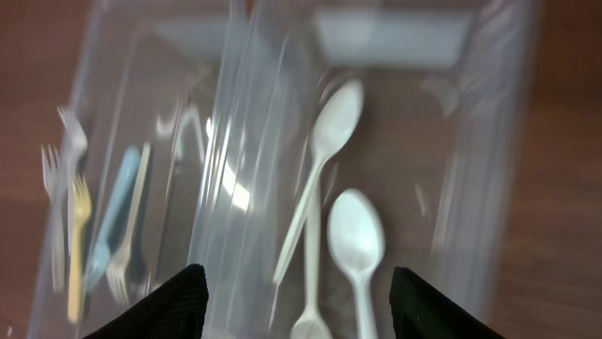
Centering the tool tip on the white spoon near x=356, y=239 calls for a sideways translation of 0.042 m to the right.
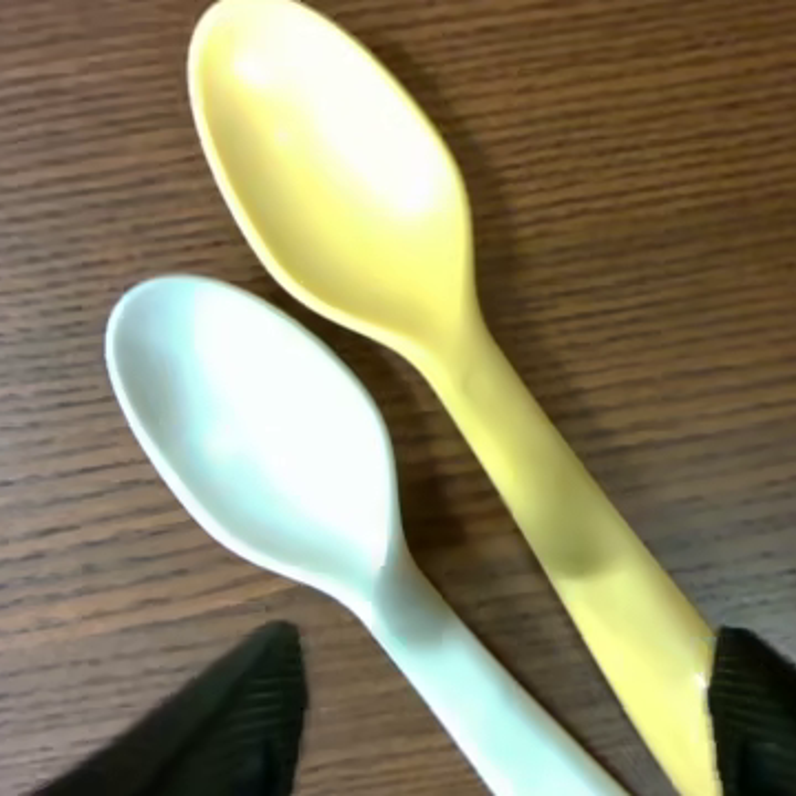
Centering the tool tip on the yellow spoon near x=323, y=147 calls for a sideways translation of 0.029 m to the left.
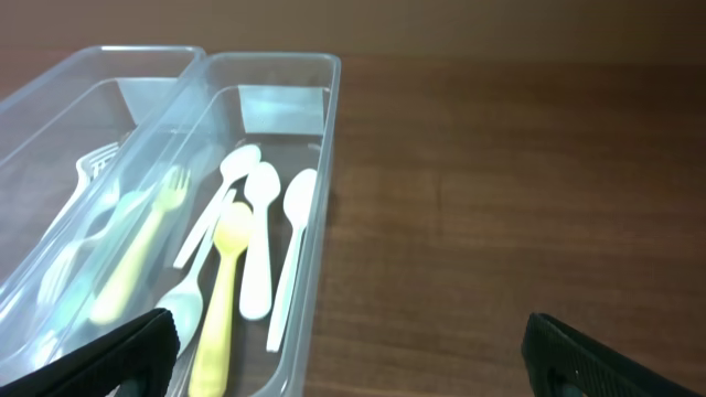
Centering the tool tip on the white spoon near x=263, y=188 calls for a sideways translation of 0.083 m to the left.
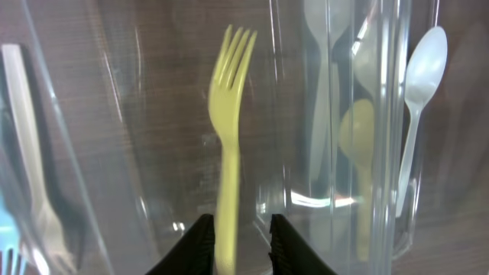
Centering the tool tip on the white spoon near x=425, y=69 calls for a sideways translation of 0.147 m to the right.
